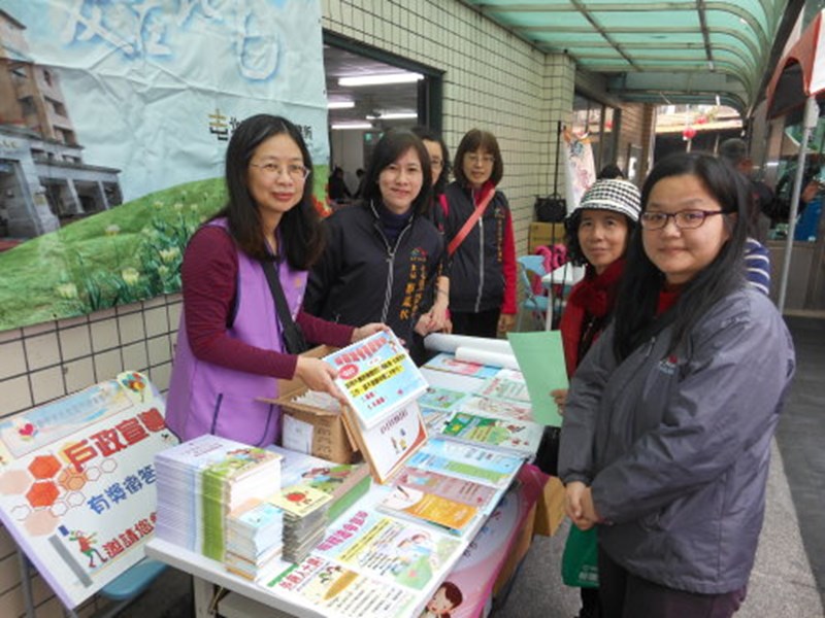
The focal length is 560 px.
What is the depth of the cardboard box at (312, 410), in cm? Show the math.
Opposite edges: (314, 348), (344, 464)
Real size ≈ 32.2 cm
Size in the image = sqrt((344 - 314)^2 + (464 - 348)^2) = 120 px
Distance = focal length * real size / size in the image = 560 * 32.2 / 120 = 150.3 cm
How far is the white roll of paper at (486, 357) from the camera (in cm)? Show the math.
Opposite edges: (454, 352), (517, 363)
Real size ≈ 28.3 cm
Size in the image = sqrt((517 - 454)^2 + (363 - 352)^2) = 64 px
Distance = focal length * real size / size in the image = 560 * 28.3 / 64 = 247.6 cm
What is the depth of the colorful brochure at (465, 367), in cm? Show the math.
Opposite edges: (428, 360), (497, 372)
Real size ≈ 30.7 cm
Size in the image = sqrt((497 - 428)^2 + (372 - 360)^2) = 70 px
Distance = focal length * real size / size in the image = 560 * 30.7 / 70 = 245.6 cm
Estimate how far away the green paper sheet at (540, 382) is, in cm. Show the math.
Opposite edges: (534, 331), (548, 426)
Real size ≈ 29.8 cm
Size in the image = sqrt((548 - 534)^2 + (426 - 331)^2) = 96 px
Distance = focal length * real size / size in the image = 560 * 29.8 / 96 = 173.8 cm
